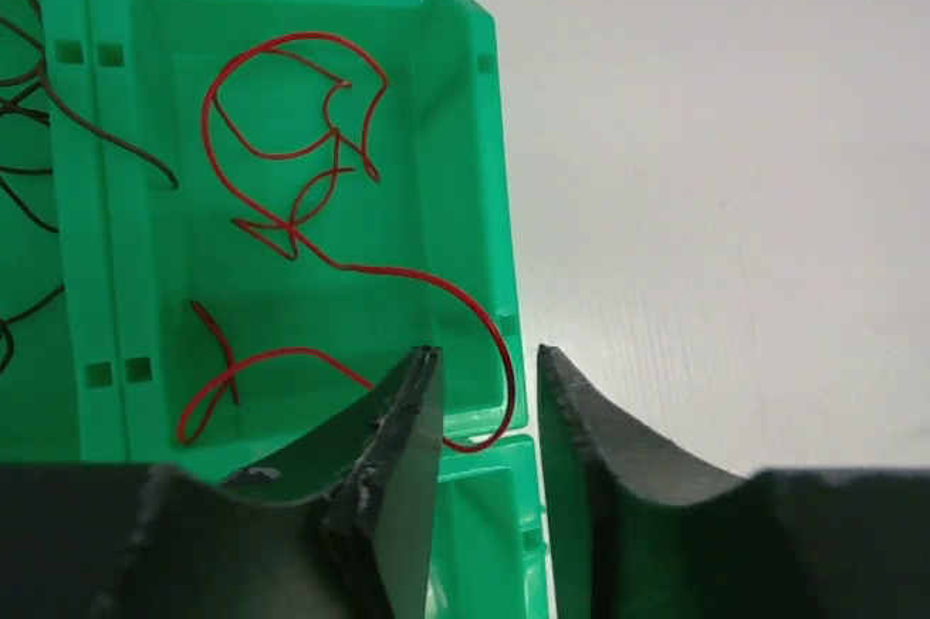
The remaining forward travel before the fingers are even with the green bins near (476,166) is 8.1 cm.
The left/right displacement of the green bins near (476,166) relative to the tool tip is 0.5 cm left.
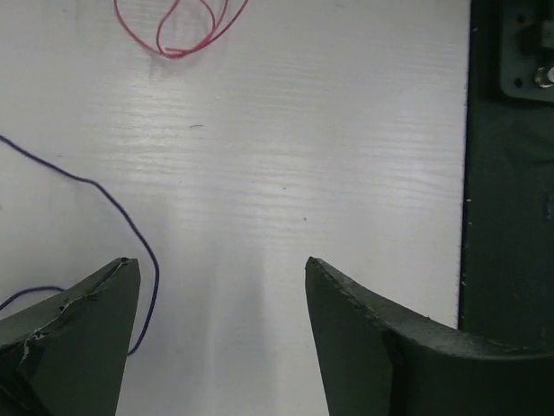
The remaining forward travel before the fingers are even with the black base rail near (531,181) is 10.1 cm.
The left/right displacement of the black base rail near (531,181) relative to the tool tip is 20.6 cm right.
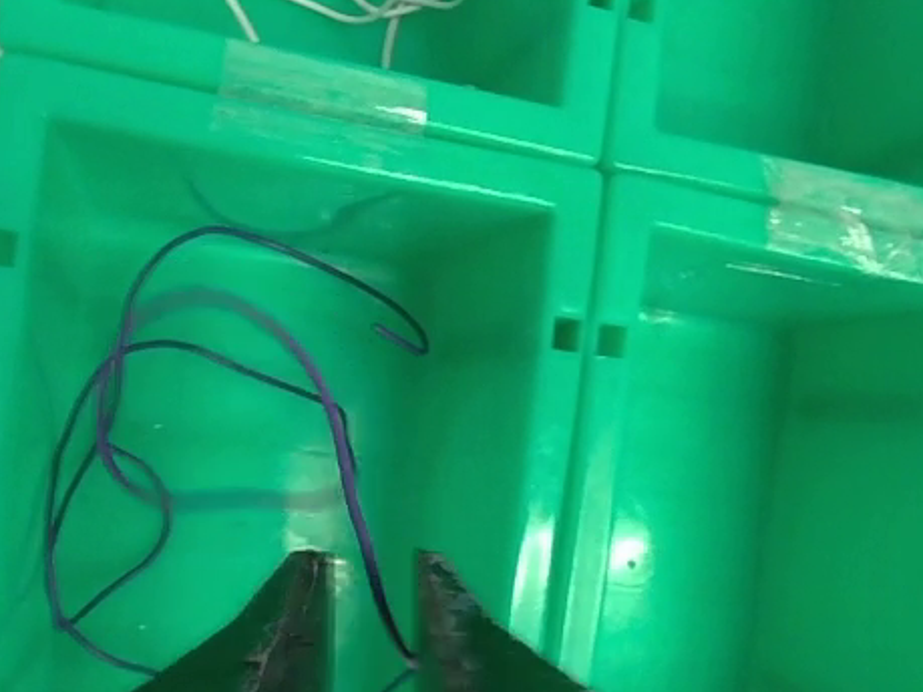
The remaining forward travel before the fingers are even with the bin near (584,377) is 5.1 cm.
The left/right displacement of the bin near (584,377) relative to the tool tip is 4.4 cm right.
